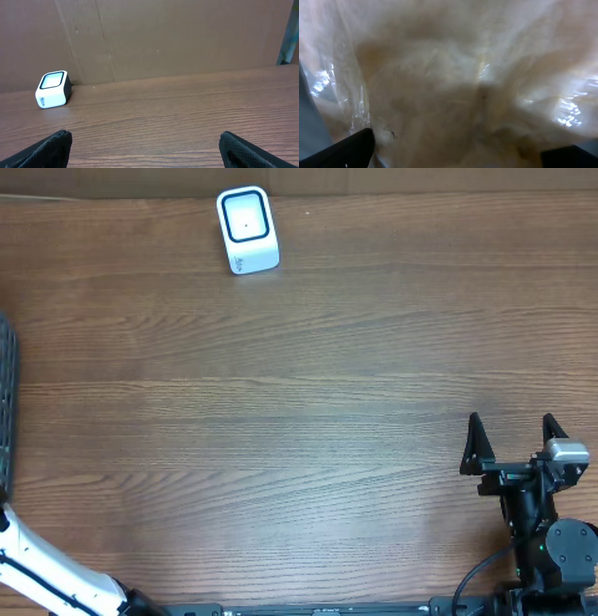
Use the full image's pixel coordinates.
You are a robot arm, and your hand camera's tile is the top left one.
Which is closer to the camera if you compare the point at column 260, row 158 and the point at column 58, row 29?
The point at column 260, row 158.

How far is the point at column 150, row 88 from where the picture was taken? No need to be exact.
About 565mm.

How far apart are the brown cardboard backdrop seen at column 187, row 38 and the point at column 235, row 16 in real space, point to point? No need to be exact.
About 185mm.

